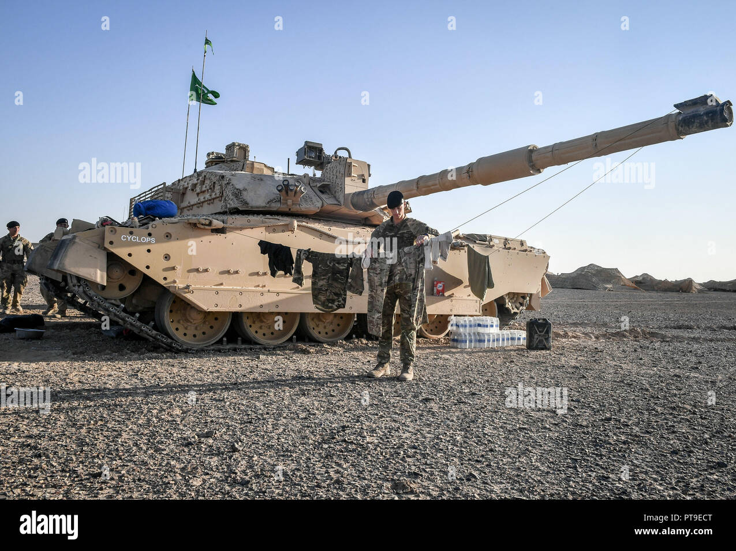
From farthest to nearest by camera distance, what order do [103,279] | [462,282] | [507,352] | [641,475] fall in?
[462,282] > [507,352] > [103,279] > [641,475]

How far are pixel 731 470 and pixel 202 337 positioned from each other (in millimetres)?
7180

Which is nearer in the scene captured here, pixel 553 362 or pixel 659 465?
pixel 659 465

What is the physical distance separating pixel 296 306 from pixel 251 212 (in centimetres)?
203

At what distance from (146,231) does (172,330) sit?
1.58 meters

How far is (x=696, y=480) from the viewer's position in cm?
303

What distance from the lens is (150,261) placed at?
25.0 ft

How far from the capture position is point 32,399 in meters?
4.68

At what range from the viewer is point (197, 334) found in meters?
8.40

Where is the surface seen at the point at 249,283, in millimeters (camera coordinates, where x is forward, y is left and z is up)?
(8477, 1929, -136)

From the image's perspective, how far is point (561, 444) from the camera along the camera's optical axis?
12.1 ft

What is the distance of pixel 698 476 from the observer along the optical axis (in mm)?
3100

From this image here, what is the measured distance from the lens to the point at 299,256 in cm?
888

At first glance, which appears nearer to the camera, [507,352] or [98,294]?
[98,294]

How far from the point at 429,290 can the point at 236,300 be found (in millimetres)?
3999

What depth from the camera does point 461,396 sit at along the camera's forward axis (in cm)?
528

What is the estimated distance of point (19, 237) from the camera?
12038 millimetres

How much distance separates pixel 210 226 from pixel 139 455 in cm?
526

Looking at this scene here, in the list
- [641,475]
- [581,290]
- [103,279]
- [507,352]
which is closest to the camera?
[641,475]

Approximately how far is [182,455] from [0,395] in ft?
8.89

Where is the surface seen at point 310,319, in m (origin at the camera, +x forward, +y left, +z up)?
(9.41, 1.04, -0.80)

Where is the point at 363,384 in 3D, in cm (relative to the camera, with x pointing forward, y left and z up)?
(581, 5, -121)

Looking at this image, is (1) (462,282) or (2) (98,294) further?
(1) (462,282)
